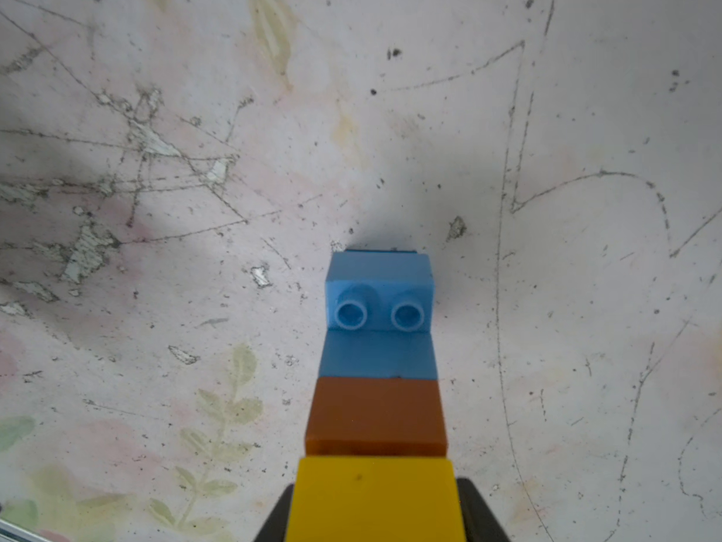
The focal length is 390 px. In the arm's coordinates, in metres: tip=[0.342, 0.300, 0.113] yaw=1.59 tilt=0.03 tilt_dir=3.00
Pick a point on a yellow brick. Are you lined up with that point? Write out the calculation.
Yellow brick: pixel (375, 522)
Where the gripper would land: (376, 306)
Offset right in the picture ≈ -0.001 m
Offset up in the picture ≈ 0.017 m, ignoring height (the point only appears below the landing spot because of the viewpoint)
Picture right, in the arm's axes = (cos(yaw), sin(yaw)) = (cos(1.59), sin(1.59)) = (-0.019, 1.000)
Picture up, in the arm's axes = (-sin(yaw), cos(yaw)) = (-1.000, -0.019)
Move = offset right · picture right + offset up · picture up = -0.001 · (-0.019, 1.000) + 0.017 · (-1.000, -0.019) = (-0.017, -0.001) m
New position = tip + move = (0.342, 0.300) + (-0.017, -0.001) = (0.325, 0.299) m
Length of the move = √((-0.017)² + (-0.001)²) = 0.017 m
Lined up (within 0.02 m)? 0.017 < 0.02, so yes
